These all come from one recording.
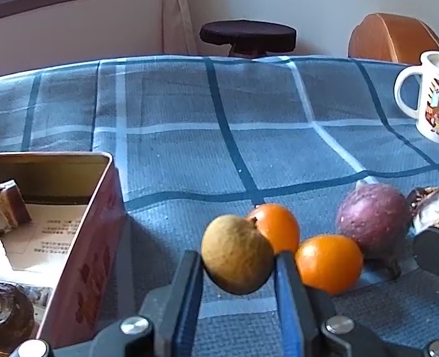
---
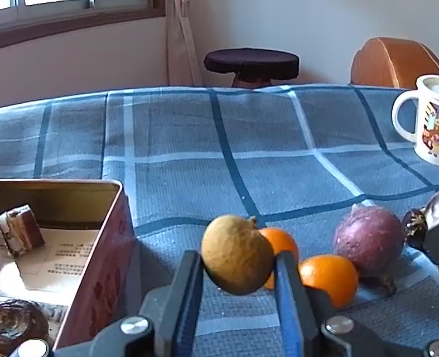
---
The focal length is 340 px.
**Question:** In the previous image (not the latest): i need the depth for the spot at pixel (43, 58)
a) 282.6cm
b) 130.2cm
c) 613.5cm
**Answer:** b)

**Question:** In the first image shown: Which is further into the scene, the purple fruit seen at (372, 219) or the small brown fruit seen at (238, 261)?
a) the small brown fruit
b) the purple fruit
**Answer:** b)

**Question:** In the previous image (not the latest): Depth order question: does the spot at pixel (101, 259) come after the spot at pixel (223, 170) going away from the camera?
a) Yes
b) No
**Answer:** b)

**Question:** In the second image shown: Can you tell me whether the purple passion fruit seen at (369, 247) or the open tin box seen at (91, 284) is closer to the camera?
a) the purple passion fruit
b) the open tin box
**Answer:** b)

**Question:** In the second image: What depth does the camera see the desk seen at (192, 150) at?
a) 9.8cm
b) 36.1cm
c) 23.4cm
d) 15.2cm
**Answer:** b)

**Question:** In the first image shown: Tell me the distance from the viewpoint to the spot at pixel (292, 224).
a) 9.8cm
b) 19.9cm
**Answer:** b)

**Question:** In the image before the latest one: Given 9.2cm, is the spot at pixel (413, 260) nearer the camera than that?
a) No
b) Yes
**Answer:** a)

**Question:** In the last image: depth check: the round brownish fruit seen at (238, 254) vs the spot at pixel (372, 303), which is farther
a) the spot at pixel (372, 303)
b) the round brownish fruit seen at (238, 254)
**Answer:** a)

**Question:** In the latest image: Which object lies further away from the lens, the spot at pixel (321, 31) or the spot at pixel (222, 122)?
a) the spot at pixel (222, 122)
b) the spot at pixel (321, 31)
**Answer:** b)

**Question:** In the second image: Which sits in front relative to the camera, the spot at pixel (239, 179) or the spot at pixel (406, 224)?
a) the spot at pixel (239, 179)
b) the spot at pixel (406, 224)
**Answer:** b)

